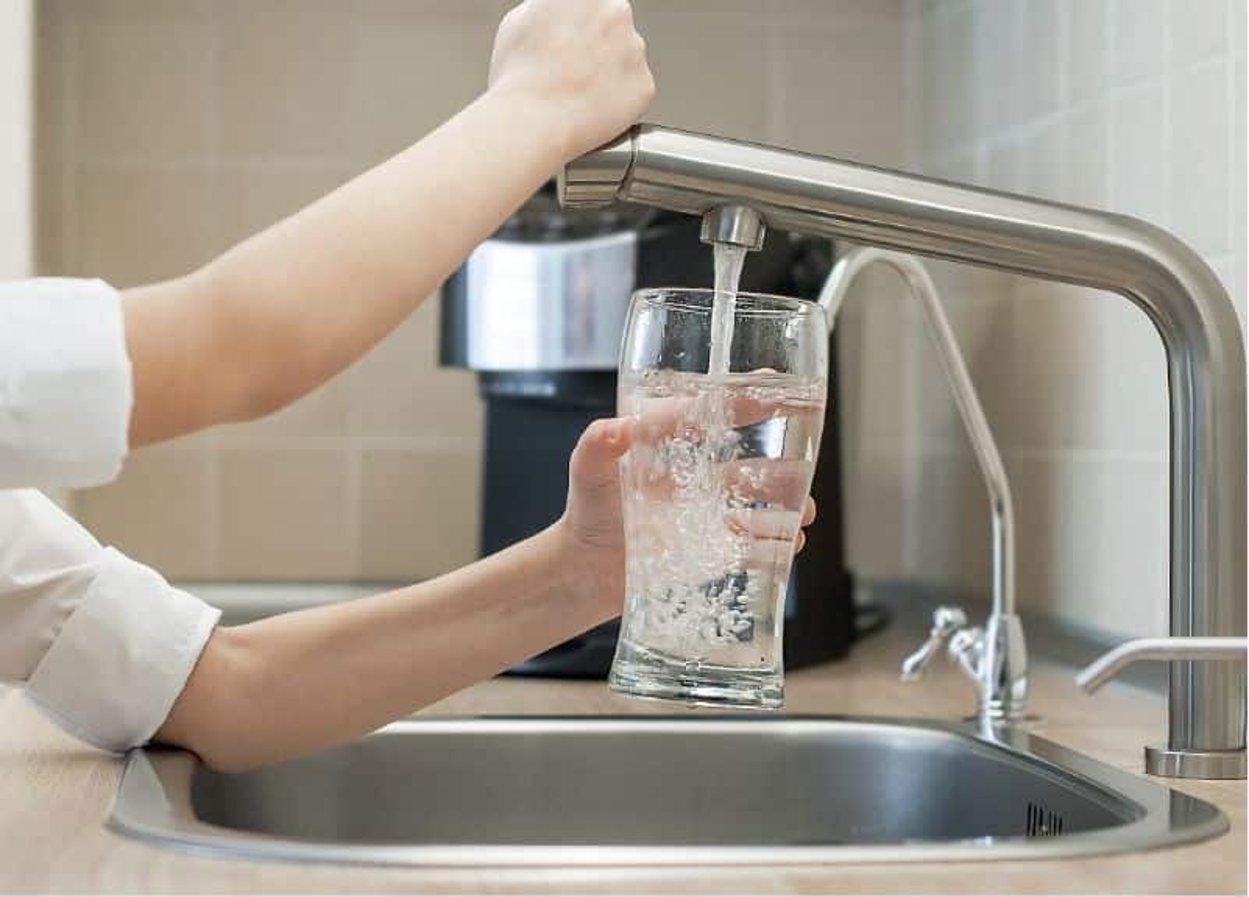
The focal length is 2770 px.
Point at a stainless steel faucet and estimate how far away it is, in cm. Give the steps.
Position in the image: (1037, 256)
Endpoints: (640, 125), (1243, 537)
Size in the image = √((1243 − 640)² + (537 − 125)²) = 730 px
Physical size ≈ 27.8 cm
Depth = focal length × physical size ÷ size in the image = 2770 × 27.8 ÷ 730 = 105.5 cm
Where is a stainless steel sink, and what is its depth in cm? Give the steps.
Position in the image: (663, 794)
Endpoints: (117, 794), (1217, 810)
Size in the image = √((1217 − 117)² + (810 − 794)²) = 1100 px
Physical size ≈ 48.5 cm
Depth = focal length × physical size ÷ size in the image = 2770 × 48.5 ÷ 1100 = 122.1 cm
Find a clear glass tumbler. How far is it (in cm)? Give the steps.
Position in the image: (714, 492)
Endpoints: (696, 701), (739, 295)
Size in the image = √((739 − 696)² + (701 − 295)²) = 408 px
Physical size ≈ 14.4 cm
Depth = focal length × physical size ÷ size in the image = 2770 × 14.4 ÷ 408 = 97.8 cm
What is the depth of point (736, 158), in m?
1.00
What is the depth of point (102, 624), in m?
1.11
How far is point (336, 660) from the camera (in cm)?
112.4
